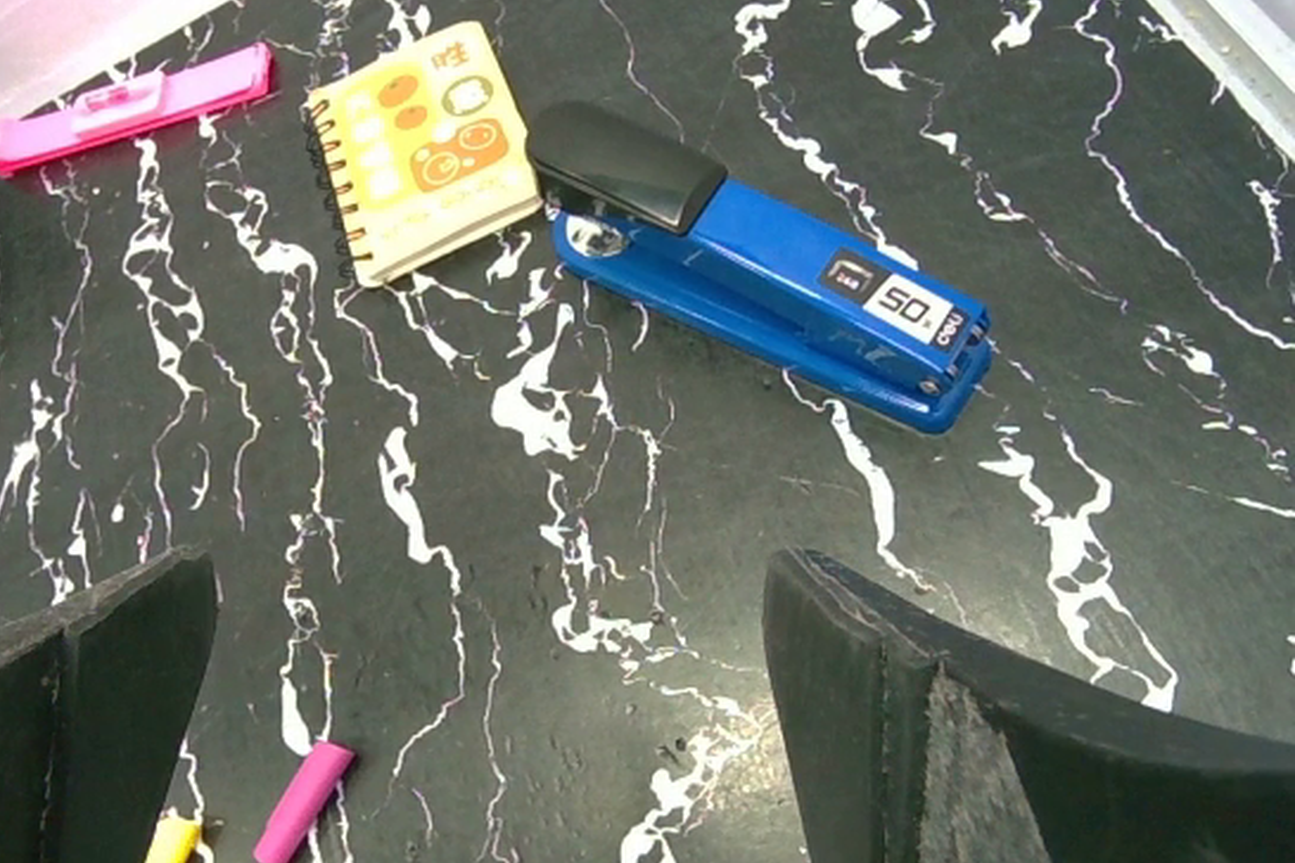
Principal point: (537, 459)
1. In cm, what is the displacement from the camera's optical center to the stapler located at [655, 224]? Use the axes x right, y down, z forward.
(3.4, -6.8, 26.8)
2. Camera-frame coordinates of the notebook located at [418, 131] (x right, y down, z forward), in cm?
(-4.7, -13.0, 37.0)
